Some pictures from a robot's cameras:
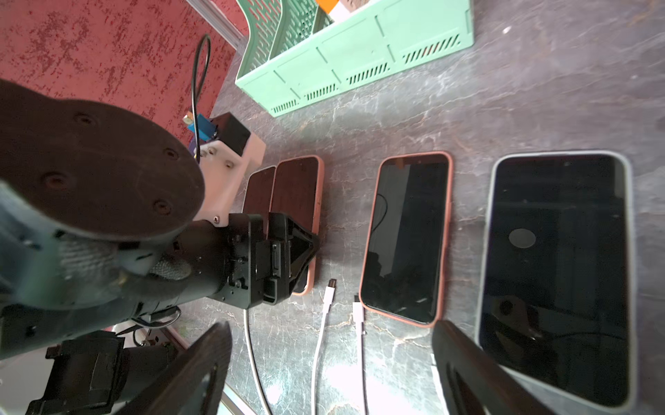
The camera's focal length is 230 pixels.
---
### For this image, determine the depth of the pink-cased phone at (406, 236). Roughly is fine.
0.22m

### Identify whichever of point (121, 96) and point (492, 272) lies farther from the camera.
point (121, 96)

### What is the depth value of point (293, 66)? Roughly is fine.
0.33m

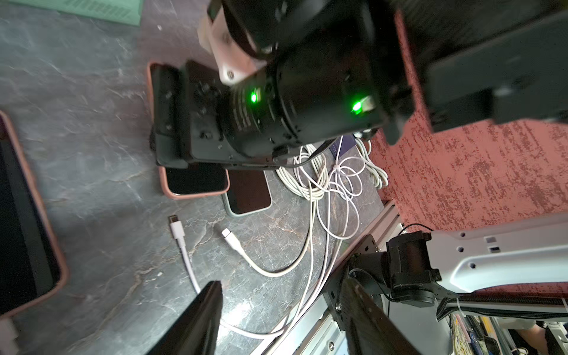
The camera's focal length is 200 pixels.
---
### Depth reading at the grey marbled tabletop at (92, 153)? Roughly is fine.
0.20m

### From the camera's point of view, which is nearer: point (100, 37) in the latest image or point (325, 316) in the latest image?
point (100, 37) in the latest image

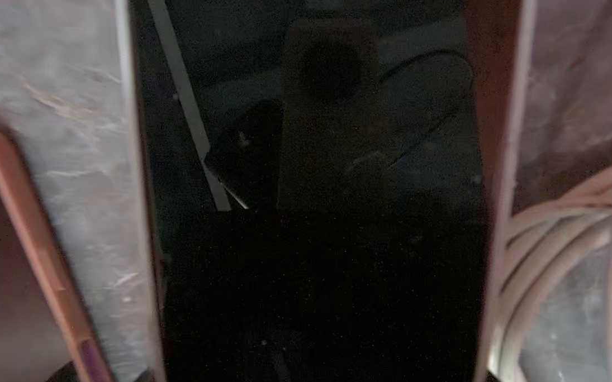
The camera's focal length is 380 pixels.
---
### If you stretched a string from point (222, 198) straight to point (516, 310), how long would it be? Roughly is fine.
0.09m

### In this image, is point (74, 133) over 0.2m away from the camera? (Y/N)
N

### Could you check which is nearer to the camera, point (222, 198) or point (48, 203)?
point (222, 198)

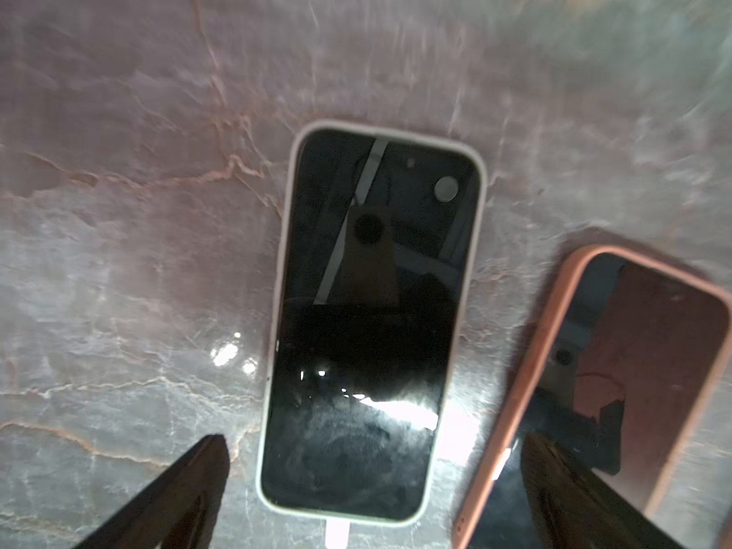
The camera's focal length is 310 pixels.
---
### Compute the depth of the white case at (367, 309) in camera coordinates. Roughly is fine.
0.12m

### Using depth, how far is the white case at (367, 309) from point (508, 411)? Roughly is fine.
0.08m

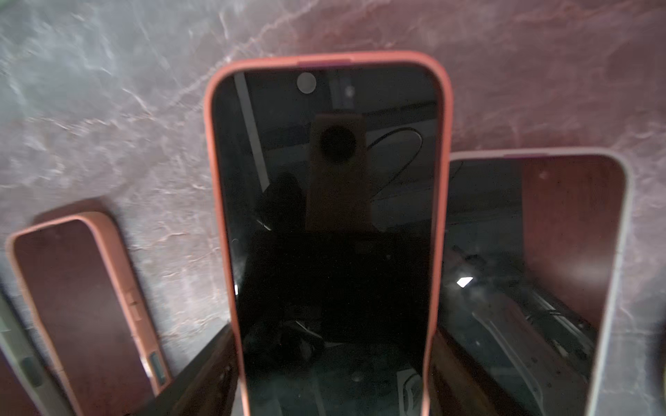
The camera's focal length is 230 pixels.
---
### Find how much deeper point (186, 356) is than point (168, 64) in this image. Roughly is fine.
0.03m

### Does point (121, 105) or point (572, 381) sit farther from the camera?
point (121, 105)

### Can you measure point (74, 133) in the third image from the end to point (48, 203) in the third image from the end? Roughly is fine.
0.03m

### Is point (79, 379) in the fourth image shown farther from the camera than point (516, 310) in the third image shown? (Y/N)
Y

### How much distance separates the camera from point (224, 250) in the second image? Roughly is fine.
0.24m

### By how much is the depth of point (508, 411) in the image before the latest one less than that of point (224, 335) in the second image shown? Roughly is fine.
0.08m

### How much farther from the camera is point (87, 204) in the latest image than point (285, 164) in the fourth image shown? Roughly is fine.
0.02m

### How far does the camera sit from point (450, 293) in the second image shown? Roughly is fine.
0.24m

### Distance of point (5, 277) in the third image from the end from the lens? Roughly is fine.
0.16m

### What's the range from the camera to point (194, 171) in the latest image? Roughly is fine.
0.13m

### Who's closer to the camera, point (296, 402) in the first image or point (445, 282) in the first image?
point (445, 282) in the first image

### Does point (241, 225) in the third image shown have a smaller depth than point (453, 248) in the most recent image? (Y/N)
Y

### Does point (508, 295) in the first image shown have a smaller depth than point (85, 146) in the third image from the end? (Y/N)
N

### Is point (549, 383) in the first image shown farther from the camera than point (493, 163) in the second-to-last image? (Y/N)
Y

